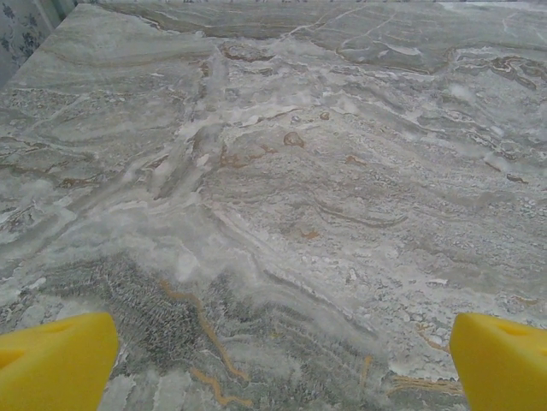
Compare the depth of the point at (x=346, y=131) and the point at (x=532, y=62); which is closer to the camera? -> the point at (x=346, y=131)
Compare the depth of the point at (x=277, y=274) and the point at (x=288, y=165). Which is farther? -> the point at (x=288, y=165)
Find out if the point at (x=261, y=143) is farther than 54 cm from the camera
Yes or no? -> no
